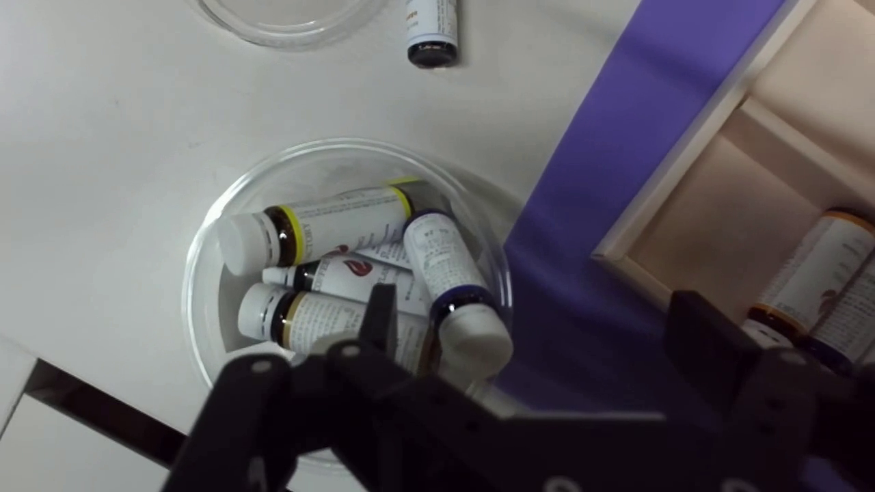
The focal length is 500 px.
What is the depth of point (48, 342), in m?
0.256
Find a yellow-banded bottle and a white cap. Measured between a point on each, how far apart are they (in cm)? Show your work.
Yellow-banded bottle: at (348, 219), depth: about 19.6 cm
White cap: at (477, 341), depth: about 15.9 cm
Difference in the image plane: about 6.3 cm
Depth difference = 19.6 - 15.9 = 3.7 cm
Straight-line distance = sqrt(difference in the image plane^2 + depth difference^2) = sqrt(6.3^2 + 3.7^2) = 7.3 cm
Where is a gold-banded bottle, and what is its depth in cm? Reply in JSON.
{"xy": [320, 320], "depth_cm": 18.8}
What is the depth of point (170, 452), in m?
0.258
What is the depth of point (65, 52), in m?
0.255
